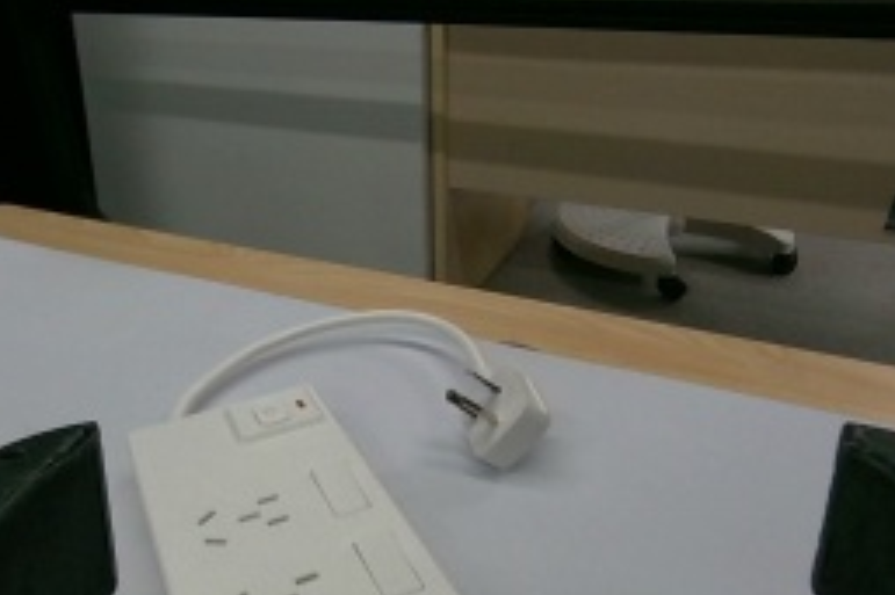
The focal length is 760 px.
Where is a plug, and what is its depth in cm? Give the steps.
Position in the image: (510, 419)
Edges: (469, 435), (539, 397)
Size in pixels = √((539 - 469)² + (435 - 397)²) = 80 px
Physical size ≈ 3.4 cm
Distance from the camera = focal length × physical size / size in pixels = 760 × 3.4 / 80 = 32.3 cm
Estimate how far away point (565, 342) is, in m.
0.457
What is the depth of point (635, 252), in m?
1.762
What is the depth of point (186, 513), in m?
0.278
